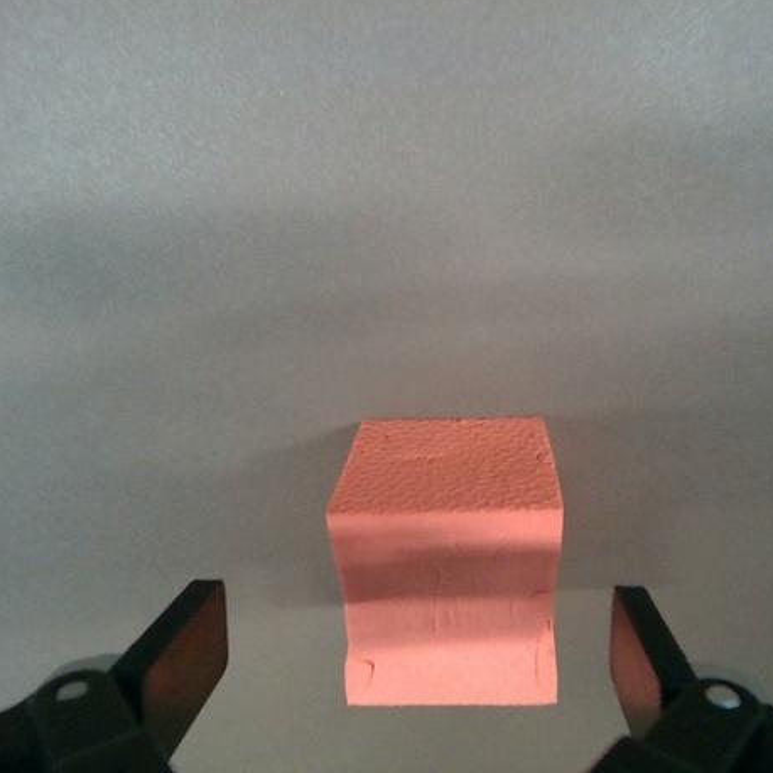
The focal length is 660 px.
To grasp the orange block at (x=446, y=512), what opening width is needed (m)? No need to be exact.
0.05 meters wide.
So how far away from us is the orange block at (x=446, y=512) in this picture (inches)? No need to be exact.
6 inches from the camera.
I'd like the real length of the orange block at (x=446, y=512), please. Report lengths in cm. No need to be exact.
My estimate is 8 centimeters.
